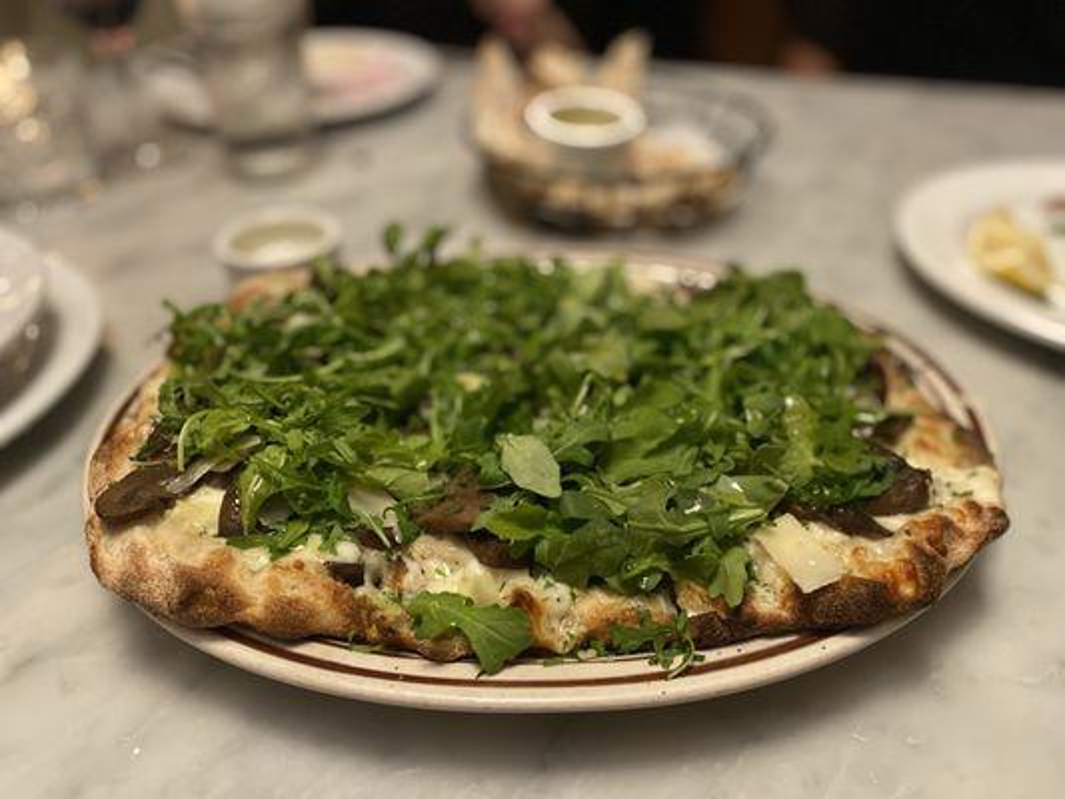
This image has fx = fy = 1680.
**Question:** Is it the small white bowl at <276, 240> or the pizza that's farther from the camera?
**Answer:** The small white bowl

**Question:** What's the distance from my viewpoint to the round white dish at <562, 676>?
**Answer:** 53.5 centimetres

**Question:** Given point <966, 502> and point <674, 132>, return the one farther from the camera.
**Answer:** Point <674, 132>

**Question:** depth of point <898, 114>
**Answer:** 106.1 centimetres

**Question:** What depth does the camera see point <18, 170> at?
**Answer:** 93.8 centimetres

